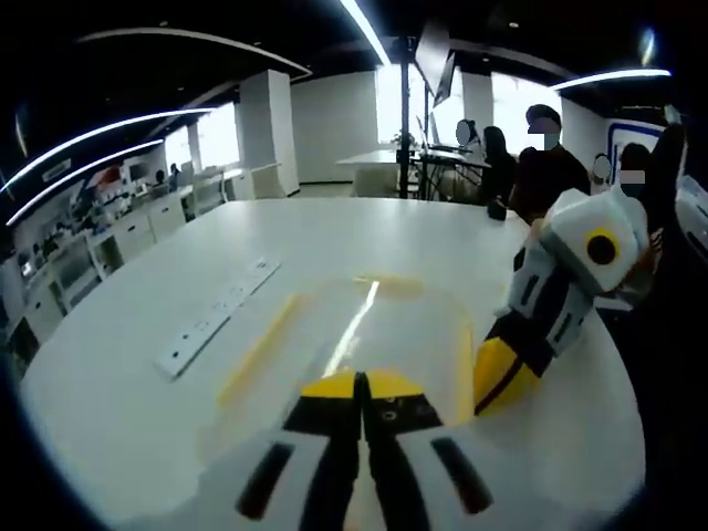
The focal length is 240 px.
(1) Determine whether pixel [175, 237] is positioned farther from the camera than the white power strip seen at [215, 315].
Solution: Yes
(2) At what distance from the camera does pixel [548, 247] appear (meters)? Tell me briefly.
Solution: About 0.129 metres.
(3) Estimate the distance between the camera and the storage box seen at [354, 321]. I need it in meters. Tell me briefly.
Solution: Maybe 0.280 metres.
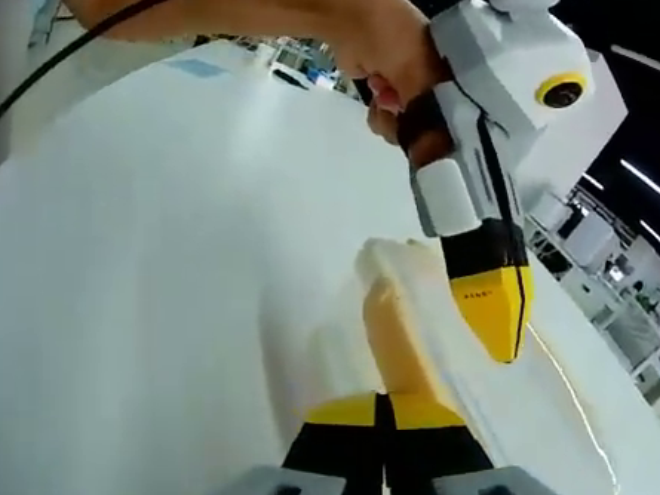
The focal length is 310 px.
(4) Determine whether pixel [528, 403] is positioned farther from the camera than pixel [466, 151].
Solution: Yes
(5) At what distance from the camera does pixel [349, 215] appear (meters)? Tell me briefly.
Solution: About 0.394 metres.
(6) Estimate the distance between the camera and the lid seen at [519, 415]. I need it in meters. Tell me briefly.
Solution: Maybe 0.230 metres.
